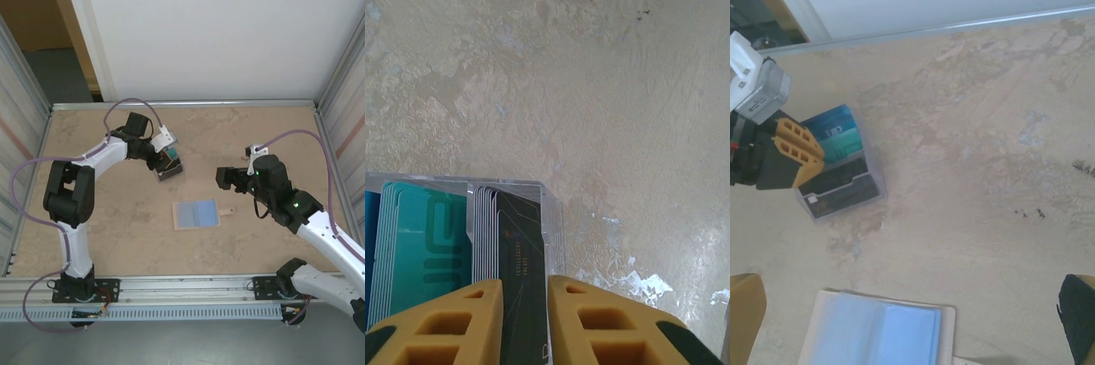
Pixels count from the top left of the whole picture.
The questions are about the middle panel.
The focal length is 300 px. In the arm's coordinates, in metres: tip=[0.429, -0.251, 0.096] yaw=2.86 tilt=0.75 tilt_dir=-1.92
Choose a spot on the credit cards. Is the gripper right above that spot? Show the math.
Credit cards: pixel (420, 243)
Going straight down, the gripper lands at: (517, 284)
Offset right in the image ≈ -0.039 m
Offset up in the image ≈ 0.016 m
Image right, in the arm's axes = (cos(yaw), sin(yaw)) = (cos(2.86), sin(2.86)) = (-0.961, 0.278)
Image up, in the arm's axes = (-sin(yaw), cos(yaw)) = (-0.278, -0.961)
Move = offset right * image right + offset up * image up = -0.039 * (-0.961, 0.278) + 0.016 * (-0.278, -0.961) = (0.033, -0.026) m
Goal = tip + move = (0.429, -0.251) + (0.033, -0.026) = (0.462, -0.277) m
Distance to move = sqrt(0.033^2 + (-0.026)^2) = 0.042 m
Lined up (within 0.02 m)? 0.042 >= 0.02, so no
